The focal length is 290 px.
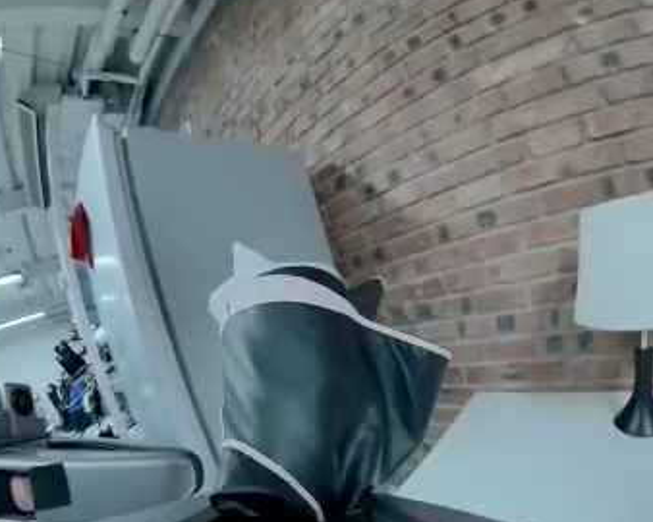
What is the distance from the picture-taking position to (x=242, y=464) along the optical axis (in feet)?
0.226

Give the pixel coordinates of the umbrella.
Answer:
(306, 403)

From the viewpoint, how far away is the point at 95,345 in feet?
2.480

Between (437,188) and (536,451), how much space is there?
587mm

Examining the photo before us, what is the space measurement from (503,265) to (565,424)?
0.350 m

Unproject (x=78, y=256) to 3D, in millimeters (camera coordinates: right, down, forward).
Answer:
(-601, -47, 595)

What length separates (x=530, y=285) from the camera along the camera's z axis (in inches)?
22.40

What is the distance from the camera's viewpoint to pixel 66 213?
0.830 m

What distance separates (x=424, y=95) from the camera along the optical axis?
0.690 metres

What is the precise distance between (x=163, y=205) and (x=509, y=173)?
69.5 cm

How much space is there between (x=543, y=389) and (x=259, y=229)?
75.0 cm

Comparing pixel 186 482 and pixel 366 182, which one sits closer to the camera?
pixel 186 482

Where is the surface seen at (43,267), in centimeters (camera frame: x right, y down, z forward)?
(-416.6, -18.3, 334.8)

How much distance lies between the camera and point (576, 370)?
49.4 centimetres

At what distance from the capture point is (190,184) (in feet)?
1.891

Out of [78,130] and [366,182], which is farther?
[78,130]

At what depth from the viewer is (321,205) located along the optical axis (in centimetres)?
93.2

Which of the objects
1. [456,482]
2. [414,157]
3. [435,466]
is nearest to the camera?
[456,482]
